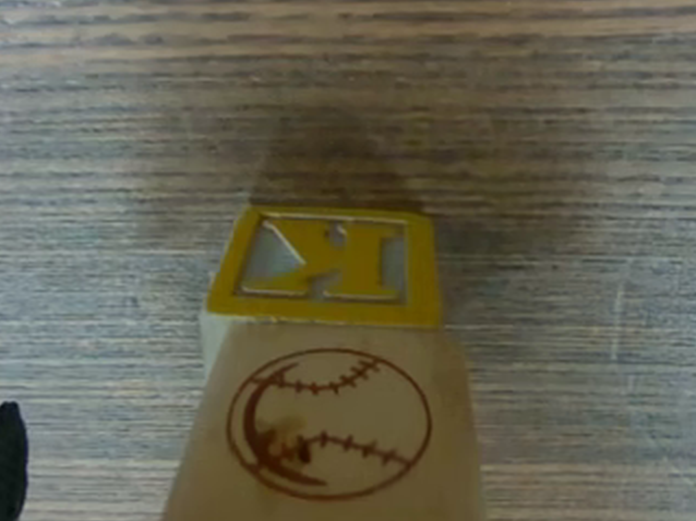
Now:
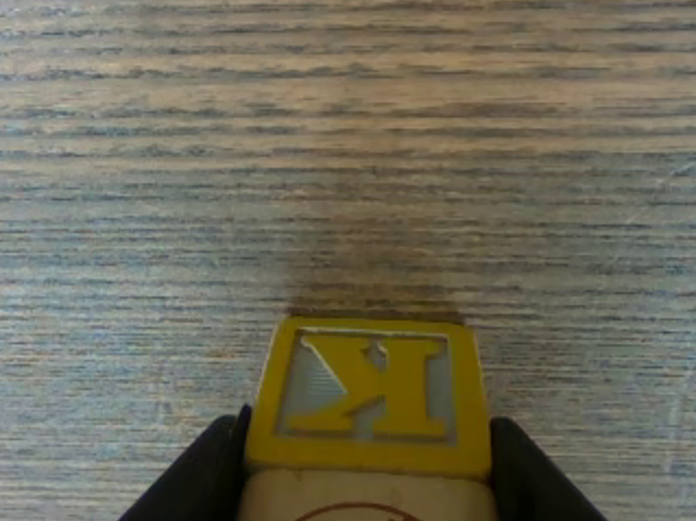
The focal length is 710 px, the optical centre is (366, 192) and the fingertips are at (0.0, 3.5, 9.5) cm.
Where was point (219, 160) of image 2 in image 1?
[176, 48]
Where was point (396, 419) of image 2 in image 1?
[351, 286]
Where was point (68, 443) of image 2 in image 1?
[40, 340]
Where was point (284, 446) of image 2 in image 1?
[245, 304]
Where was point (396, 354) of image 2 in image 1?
[354, 235]
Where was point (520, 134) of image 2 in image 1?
[462, 17]
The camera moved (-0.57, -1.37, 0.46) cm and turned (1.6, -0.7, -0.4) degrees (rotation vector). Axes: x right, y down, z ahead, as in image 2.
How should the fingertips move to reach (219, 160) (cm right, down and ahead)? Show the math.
Same point in image 1: (176, 48)
Lens distortion: small
With the camera's turn undone = (176, 48) rotated by (-1.6, 0.7, 0.4) degrees = (187, 68)
Disparity in y = 68 - 160 = -92 px
Pixels from centre = 68 - 192 = -124 px
Depth = (focal length * move down - pixels from centre * move ahead) / disparity = (710 * (-1.37) - (-124) * 0.46) / (-92) = (-972.7 - (-57.04)) / (-92) = -915.66 / (-92) = 10.0 cm
Right of the camera = (x - centre x) * depth / focal length = (219 - 366) * 10.0 / 710 = -2.1 cm
Down from the camera = (y - centre y) * depth / focal length = (160 - 192) * 10.0 / 710 = -0.5 cm
From the fingertips = (right, down, depth) - fingertips = (-2.1, -0.5, 10.0) - (0.0, 3.5, 9.5) = (-2.1, -4.0, 0.5) cm
Between the fingers? no
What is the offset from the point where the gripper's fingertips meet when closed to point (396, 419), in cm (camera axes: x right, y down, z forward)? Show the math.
Same point in image 1: (351, 286)
Lens distortion: small
With the camera's turn undone = (351, 286) rotated by (-1.6, 0.7, 0.4) degrees = (359, 306)
Disparity in y = 306 - 419 = -113 px
Pixels from centre = 306 - 192 = 114 px
Depth = (focal length * move down - pixels from centre * move ahead) / disparity = (710 * (-1.37) - 114 * 0.46) / (-113) = (-972.7 - 52.44) / (-113) = -1025.14 / (-113) = 9.1 cm
Right of the camera = (x - centre x) * depth / focal length = (396 - 366) * 9.1 / 710 = 0.4 cm
Down from the camera = (y - centre y) * depth / focal length = (419 - 192) * 9.1 / 710 = 2.9 cm
From the fingertips = (right, down, depth) - fingertips = (0.4, 2.9, 9.1) - (0.0, 3.5, 9.5) = (0.4, -0.6, -0.4) cm
Between the fingers? yes
